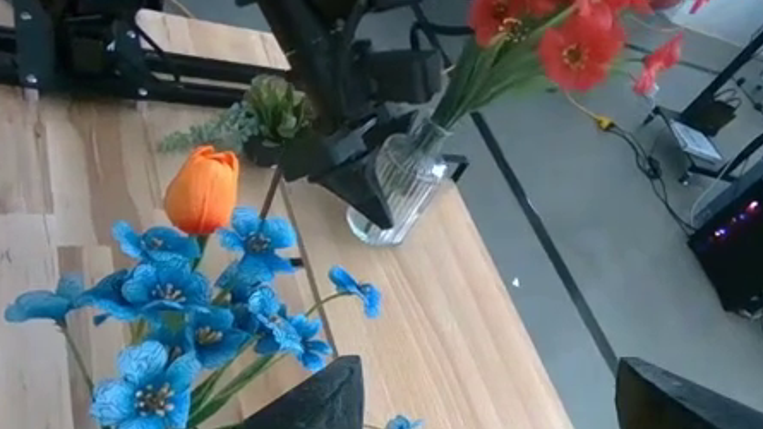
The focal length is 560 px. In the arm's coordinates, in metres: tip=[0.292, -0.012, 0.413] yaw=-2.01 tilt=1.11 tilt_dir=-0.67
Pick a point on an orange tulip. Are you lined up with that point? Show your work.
Orange tulip: at (201, 194)
Where the gripper would land, going straight down: below the image
Offset right in the image ≈ -0.085 m
Offset up in the image ≈ 0.147 m
Image right, in the arm's axes = (cos(yaw), sin(yaw)) = (cos(-2.01), sin(-2.01)) = (-0.425, -0.905)
Image up, in the arm's axes = (-sin(yaw), cos(yaw)) = (0.905, -0.425)
Move = offset right * image right + offset up * image up = -0.085 * (-0.425, -0.905) + 0.147 * (0.905, -0.425) = (0.169, 0.014) m
Goal = tip + move = (0.292, -0.012) + (0.169, 0.014) = (0.461, 0.002) m
Length of the move = sqrt(0.169^2 + 0.014^2) = 0.170 m
Lined up (within 0.02 m)? 0.170 >= 0.02, so no
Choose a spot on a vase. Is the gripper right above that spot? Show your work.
Vase: at (407, 163)
Where the gripper would land, going straight down: below the image
Offset right in the image ≈ 0.042 m
Offset up in the image ≈ 0.325 m
Image right, in the arm's axes = (cos(yaw), sin(yaw)) = (cos(-2.01), sin(-2.01)) = (-0.425, -0.905)
Image up, in the arm's axes = (-sin(yaw), cos(yaw)) = (0.905, -0.425)
Move = offset right * image right + offset up * image up = 0.042 * (-0.425, -0.905) + 0.325 * (0.905, -0.425) = (0.276, -0.176) m
Goal = tip + move = (0.292, -0.012) + (0.276, -0.176) = (0.568, -0.188) m
Length of the move = sqrt(0.276^2 + (-0.176)^2) = 0.327 m
Lined up (within 0.02 m)? 0.327 >= 0.02, so no
